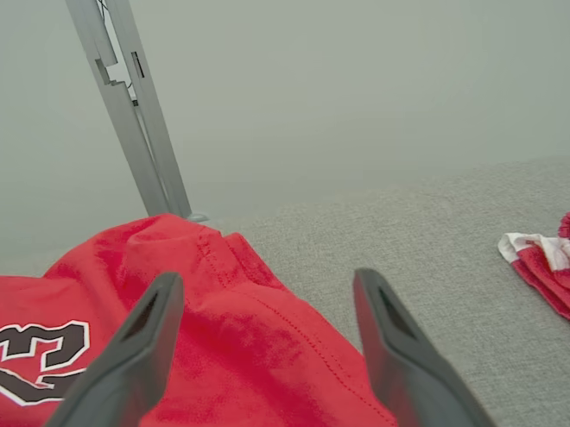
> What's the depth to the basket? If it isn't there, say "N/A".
N/A
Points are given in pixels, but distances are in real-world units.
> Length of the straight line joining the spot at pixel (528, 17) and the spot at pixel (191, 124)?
Roughly 49.2 cm.
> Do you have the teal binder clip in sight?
No.
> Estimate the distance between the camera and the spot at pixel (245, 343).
21.4 cm from the camera.
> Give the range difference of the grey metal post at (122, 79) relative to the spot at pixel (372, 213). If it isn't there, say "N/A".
By about 23.9 cm.
